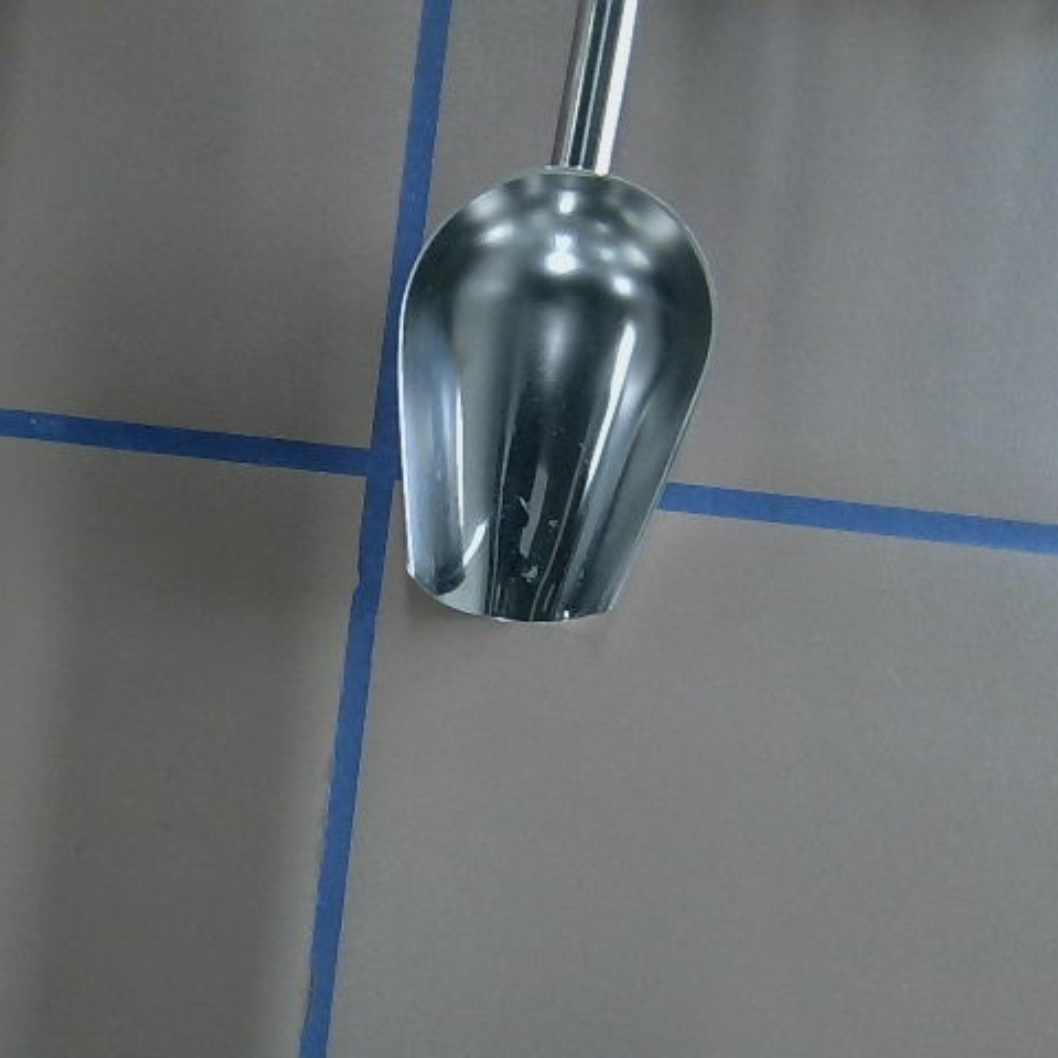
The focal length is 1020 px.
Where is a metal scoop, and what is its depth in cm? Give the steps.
Position in the image: (549, 422)
Edge pixels: (404, 310), (710, 310)
Span in pixels = 710 - 404 = 306 px
Actual span ≈ 9.4 cm
Depth = focal length · actual span / span in pixels = 1020 · 9.4 / 306 = 31.3 cm
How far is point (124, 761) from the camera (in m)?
0.37
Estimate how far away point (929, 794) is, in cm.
35.2
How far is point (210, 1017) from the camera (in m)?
0.37
